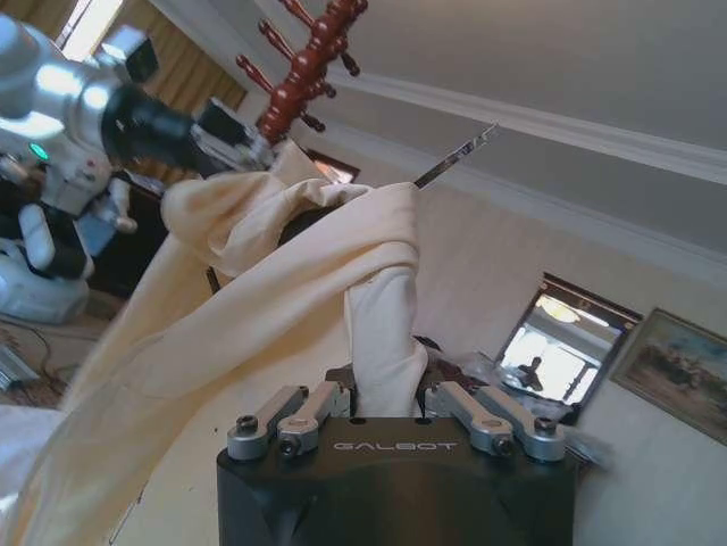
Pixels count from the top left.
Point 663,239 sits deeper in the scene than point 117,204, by 2 feet.
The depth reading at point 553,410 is 10 feet.
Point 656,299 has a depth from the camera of 10 feet.
